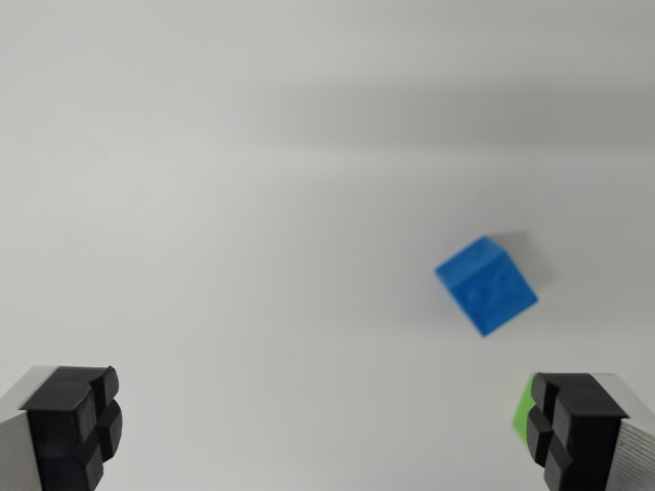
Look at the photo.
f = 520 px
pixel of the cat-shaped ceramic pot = not visible
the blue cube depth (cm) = 42.0
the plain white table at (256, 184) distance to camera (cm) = 44.5
